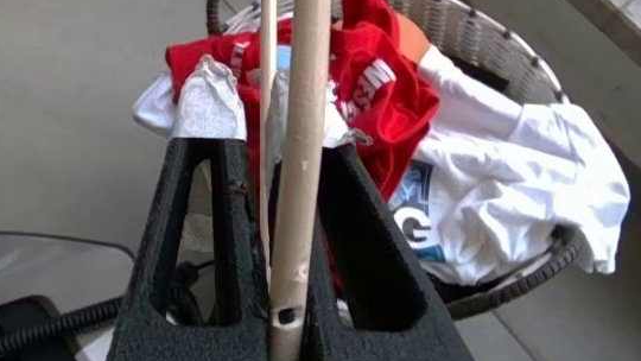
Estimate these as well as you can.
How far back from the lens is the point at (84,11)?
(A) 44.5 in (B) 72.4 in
A
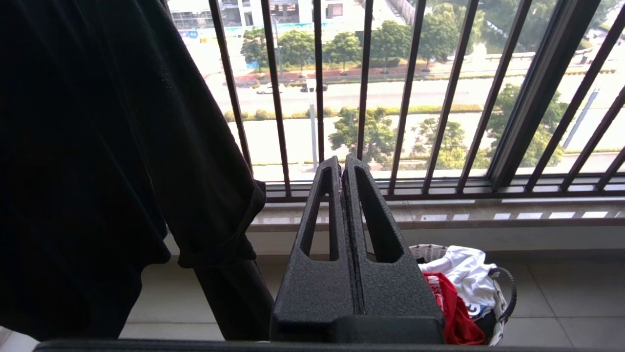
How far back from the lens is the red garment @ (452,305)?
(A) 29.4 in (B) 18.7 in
A
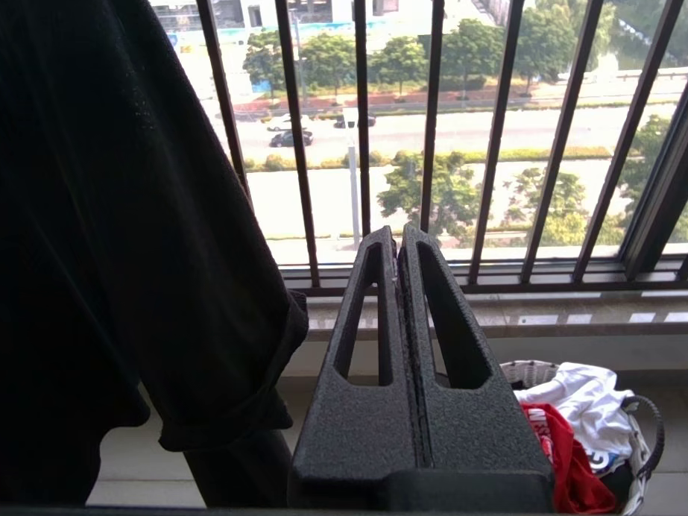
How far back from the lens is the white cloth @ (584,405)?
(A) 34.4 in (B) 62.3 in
A
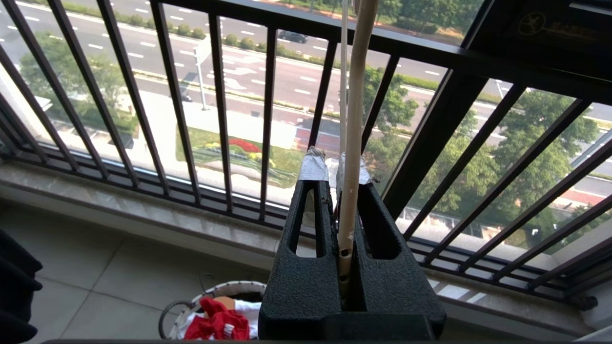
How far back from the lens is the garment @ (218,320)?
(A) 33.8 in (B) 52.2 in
A
